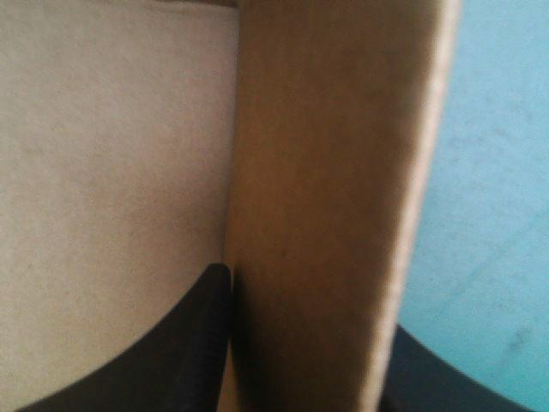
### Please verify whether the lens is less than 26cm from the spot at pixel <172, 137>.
yes

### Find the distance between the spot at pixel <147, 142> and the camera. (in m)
0.136

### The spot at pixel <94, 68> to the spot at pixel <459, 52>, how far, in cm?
11.2

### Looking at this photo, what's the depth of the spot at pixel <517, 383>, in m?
0.157

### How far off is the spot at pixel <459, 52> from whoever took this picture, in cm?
13.2

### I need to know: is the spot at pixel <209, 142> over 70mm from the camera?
yes

